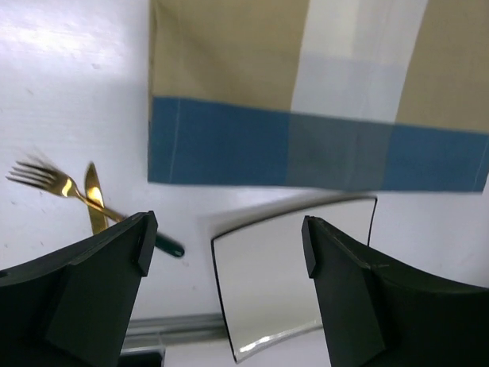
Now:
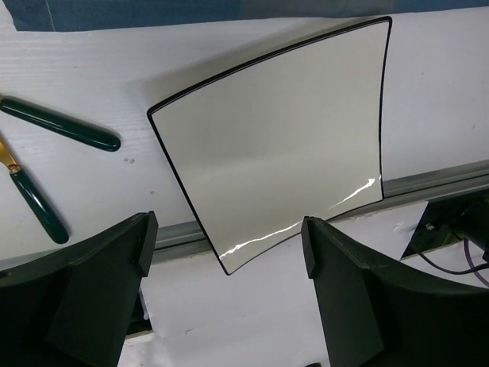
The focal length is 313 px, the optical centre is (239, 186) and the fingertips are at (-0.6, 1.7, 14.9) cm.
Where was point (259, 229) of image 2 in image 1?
[267, 327]
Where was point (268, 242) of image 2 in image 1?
[273, 340]
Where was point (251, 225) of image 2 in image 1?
[261, 323]
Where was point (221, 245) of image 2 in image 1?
[235, 335]
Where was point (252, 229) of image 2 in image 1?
[262, 326]
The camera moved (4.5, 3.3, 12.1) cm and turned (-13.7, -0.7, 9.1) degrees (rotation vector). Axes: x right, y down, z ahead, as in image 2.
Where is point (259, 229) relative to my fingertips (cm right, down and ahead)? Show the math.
Match in image 1: (267, 327)
Lens distortion: small
Corrected for the turn = (267, 327) rotated by (13.7, 0.7, -9.1) degrees = (283, 239)
Parallax in x = 283 − 259 = 24 px
Pixels from centre = 283 − 239 = 44 px
Depth = (focal length × move right − pixels from centre × move ahead) ÷ parallax = (313 × 4.5 − 44 × 12.1) ÷ 24 = (1408.5 − 532.4) ÷ 24 = 876.1 ÷ 24 = 36.5 cm
Right of the camera = (x − centre x) × depth ÷ focal length = (259 − 239) × 36.5 ÷ 313 = 2.3 cm
Down from the camera = (y − centre y) × depth ÷ focal length = (229 − 186) × 36.5 ÷ 313 = 5.0 cm
From the fingertips = (right, down, depth) − fingertips = (2.3, 5.0, 36.5) − (-0.6, 1.7, 14.9) = (2.9, 3.3, 21.6) cm
Between the fingers? no
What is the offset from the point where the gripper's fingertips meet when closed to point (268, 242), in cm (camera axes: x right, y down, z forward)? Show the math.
Match in image 1: (273, 340)
Lens distortion: small
Corrected for the turn = (273, 340) rotated by (13.7, 0.7, -9.1) degrees = (290, 249)
Parallax in x = 290 − 268 = 22 px
Pixels from centre = 290 − 239 = 51 px
Depth = (focal length × move right − pixels from centre × move ahead) ÷ parallax = (313 × 4.5 − 51 × 12.1) ÷ 22 = (1408.5 − 617.1) ÷ 22 = 791.4 ÷ 22 = 36.0 cm
Right of the camera = (x − centre x) × depth ÷ focal length = (268 − 239) × 36.0 ÷ 313 = 3.3 cm
Down from the camera = (y − centre y) × depth ÷ focal length = (242 − 186) × 36.0 ÷ 313 = 6.4 cm
From the fingertips = (right, down, depth) − fingertips = (3.3, 6.4, 36.0) − (-0.6, 1.7, 14.9) = (3.9, 4.7, 21.1) cm
Between the fingers? no
